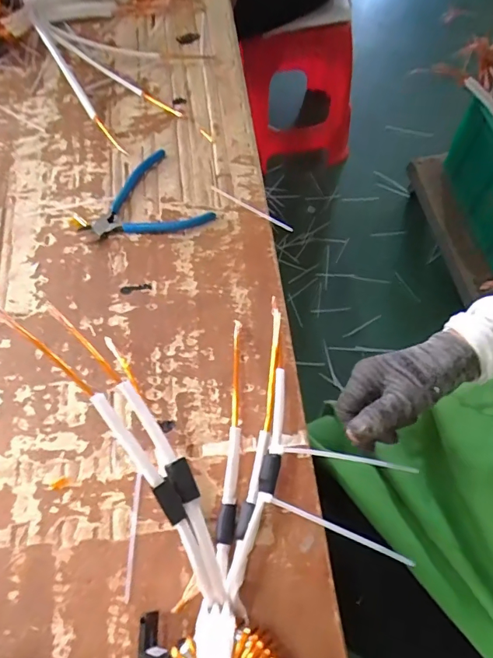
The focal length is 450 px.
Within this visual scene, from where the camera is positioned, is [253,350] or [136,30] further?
[136,30]

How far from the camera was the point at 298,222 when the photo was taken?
1.394 metres

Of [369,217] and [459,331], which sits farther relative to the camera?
[369,217]

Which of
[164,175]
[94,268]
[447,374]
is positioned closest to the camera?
[447,374]

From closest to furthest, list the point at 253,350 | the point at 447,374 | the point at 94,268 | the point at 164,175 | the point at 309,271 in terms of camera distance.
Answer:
the point at 447,374
the point at 253,350
the point at 94,268
the point at 164,175
the point at 309,271

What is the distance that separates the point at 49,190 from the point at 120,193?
91 millimetres

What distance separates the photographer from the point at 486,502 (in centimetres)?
41.3

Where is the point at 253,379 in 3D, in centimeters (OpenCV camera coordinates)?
(0.7, 4.8, 43.2)

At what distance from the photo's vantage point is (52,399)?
436mm

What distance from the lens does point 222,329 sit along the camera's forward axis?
45.6 centimetres

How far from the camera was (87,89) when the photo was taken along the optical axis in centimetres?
60.2

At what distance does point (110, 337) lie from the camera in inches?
18.07

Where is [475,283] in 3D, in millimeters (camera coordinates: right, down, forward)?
(569, -113, 1115)

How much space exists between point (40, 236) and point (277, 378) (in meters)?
0.328

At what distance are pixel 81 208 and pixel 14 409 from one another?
241 mm

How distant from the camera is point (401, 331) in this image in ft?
4.081

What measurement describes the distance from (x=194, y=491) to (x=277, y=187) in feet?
4.159

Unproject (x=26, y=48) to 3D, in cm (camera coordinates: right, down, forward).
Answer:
(-32.1, -40.8, 65.3)

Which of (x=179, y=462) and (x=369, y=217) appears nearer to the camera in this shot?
(x=179, y=462)

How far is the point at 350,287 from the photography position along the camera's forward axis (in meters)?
1.310

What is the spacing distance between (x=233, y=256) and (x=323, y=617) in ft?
1.122

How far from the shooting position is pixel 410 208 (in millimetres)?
1354

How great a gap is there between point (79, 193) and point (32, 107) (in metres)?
0.173
